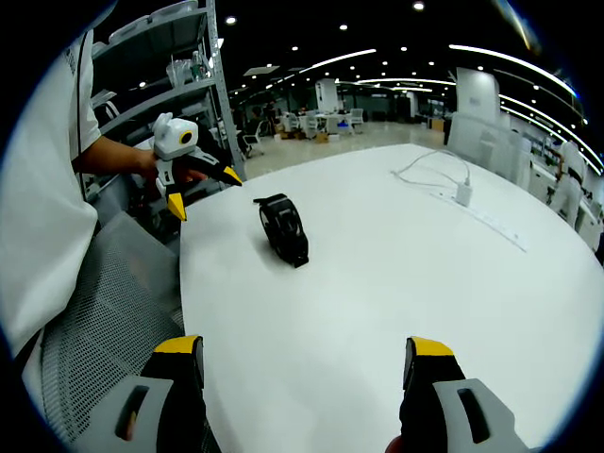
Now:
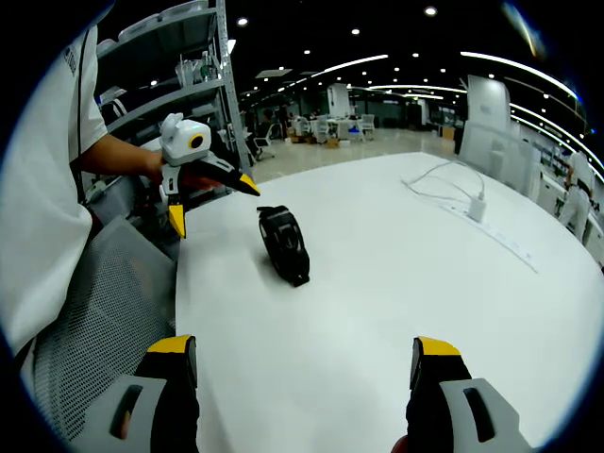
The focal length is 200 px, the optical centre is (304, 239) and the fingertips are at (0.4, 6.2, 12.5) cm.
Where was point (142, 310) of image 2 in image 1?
[147, 301]
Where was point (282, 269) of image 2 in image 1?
[283, 252]
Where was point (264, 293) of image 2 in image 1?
[266, 275]
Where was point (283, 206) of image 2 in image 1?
[282, 194]
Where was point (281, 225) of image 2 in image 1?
[281, 210]
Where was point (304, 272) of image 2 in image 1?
[304, 253]
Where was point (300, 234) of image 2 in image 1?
[299, 218]
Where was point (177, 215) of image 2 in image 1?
[177, 201]
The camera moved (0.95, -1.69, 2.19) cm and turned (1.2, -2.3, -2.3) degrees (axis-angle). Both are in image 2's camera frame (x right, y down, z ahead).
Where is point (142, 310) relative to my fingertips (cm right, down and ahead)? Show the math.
In image 1: (147, 301)
Lens distortion: too large to triangulate
Depth ≈ 21.1 cm
Right of the camera ≈ -24.3 cm
Down from the camera ≈ 10.5 cm
Offset = (right, down, depth) - fingertips = (-24.3, 10.5, 21.1) - (0.4, 6.2, 12.5) = (-24.7, 4.3, 8.6) cm
Would the fingertips close on that exact spot? no
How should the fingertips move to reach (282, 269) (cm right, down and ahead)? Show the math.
In image 1: (283, 252)
Lens distortion: small
Without the rotation = (283, 252) rotated by (-1.2, 2.3, 2.3) degrees = (290, 255)
Disparity in y = 255 - 269 = -14 px
Pixels from centre = 255 - 239 = 16 px
Depth = (focal length · move down - pixels from centre · move ahead) / disparity = (200 · (-1.69) - 16 · 2.19) / (-14) = (-338 - 35.04) / (-14) = -373.04 / (-14) = 26.6 cm
Right of the camera = (x - centre x) · depth / focal length = (282 - 304) · 26.6 / 200 = -2.9 cm
Down from the camera = (y - centre y) · depth / focal length = (269 - 239) · 26.6 / 200 = 4.0 cm
Offset = (right, down, depth) - fingertips = (-2.9, 4.0, 26.6) - (0.4, 6.2, 12.5) = (-3.3, -2.2, 14.1) cm
Would the fingertips close on that exact spot? no
